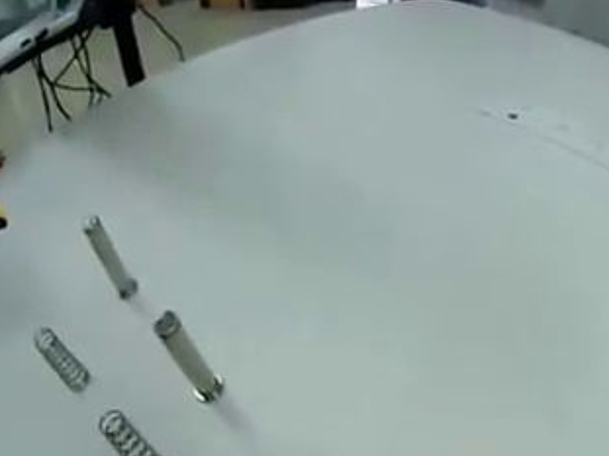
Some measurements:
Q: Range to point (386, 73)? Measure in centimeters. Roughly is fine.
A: Depth: 49 cm.
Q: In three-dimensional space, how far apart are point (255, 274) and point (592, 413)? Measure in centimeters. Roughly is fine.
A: The distance is about 20 cm.
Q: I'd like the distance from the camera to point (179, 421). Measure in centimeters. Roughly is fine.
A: It's 18 cm away.
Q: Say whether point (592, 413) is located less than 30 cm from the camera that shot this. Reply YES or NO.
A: YES.
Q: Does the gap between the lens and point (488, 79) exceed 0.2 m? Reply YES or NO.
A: YES.
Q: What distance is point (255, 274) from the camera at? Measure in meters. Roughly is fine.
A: 0.25 m, roughly.
